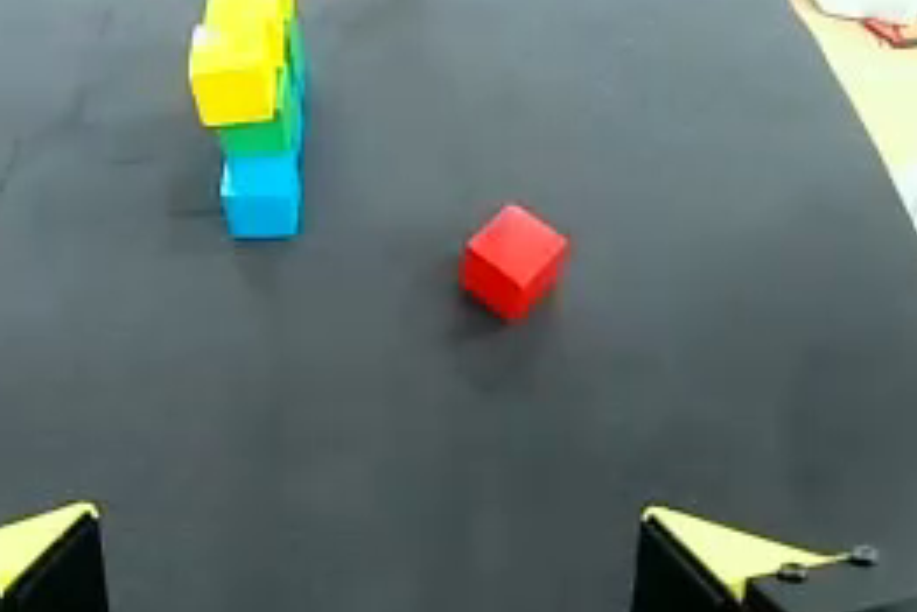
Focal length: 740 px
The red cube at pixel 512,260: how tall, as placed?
2.7 centimeters
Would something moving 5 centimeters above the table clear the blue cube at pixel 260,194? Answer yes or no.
yes
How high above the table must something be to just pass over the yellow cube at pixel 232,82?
8.7 centimeters
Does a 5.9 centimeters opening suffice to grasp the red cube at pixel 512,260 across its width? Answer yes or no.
yes
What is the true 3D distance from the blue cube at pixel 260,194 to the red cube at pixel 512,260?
11.1 centimeters
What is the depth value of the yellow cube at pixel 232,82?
28.2 centimeters
